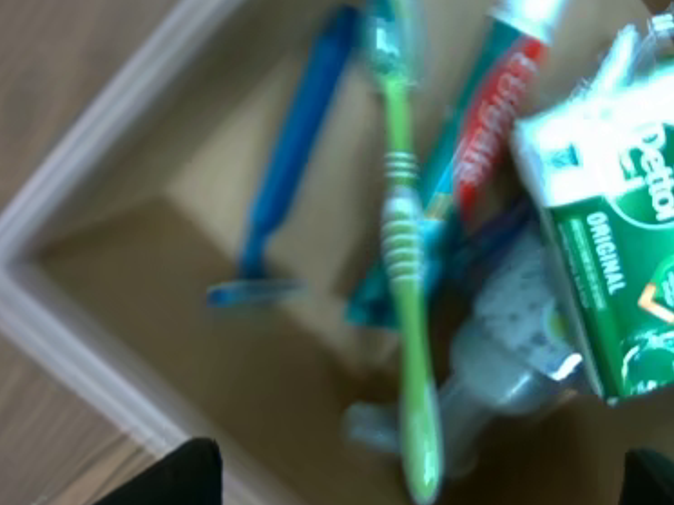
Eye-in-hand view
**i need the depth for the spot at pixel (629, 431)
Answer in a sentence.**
In this image, the depth of the spot at pixel (629, 431) is roughly 7.8 in.

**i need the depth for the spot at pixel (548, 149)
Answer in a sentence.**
In this image, the depth of the spot at pixel (548, 149) is roughly 5.8 in.

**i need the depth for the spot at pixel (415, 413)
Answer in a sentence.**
In this image, the depth of the spot at pixel (415, 413) is roughly 8.1 in.

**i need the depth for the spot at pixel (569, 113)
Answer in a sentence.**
In this image, the depth of the spot at pixel (569, 113) is roughly 5.7 in.

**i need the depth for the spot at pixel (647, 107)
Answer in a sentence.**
In this image, the depth of the spot at pixel (647, 107) is roughly 5.4 in.

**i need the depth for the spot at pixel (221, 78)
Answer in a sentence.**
In this image, the depth of the spot at pixel (221, 78) is roughly 7.1 in.

